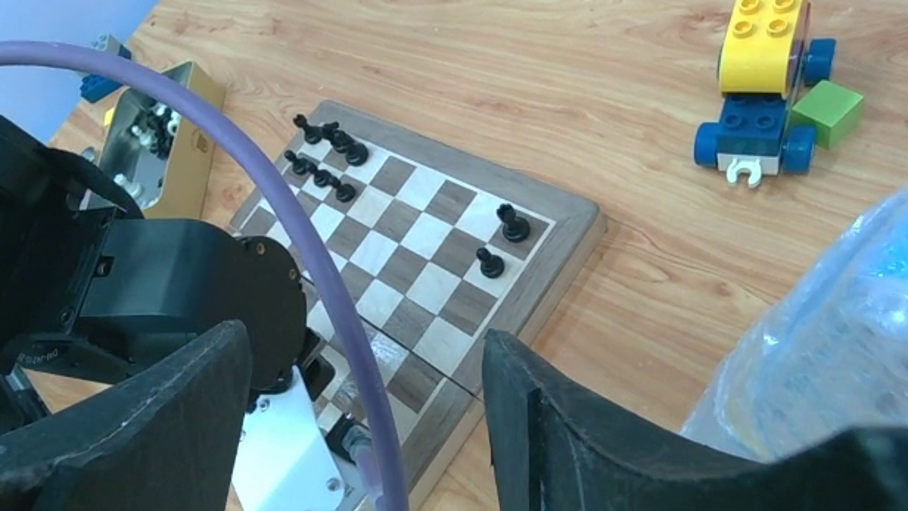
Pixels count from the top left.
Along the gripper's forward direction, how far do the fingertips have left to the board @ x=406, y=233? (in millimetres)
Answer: 230
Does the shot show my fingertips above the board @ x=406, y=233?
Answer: no
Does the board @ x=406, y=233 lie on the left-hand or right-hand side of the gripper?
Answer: right
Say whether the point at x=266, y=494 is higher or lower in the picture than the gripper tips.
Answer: lower
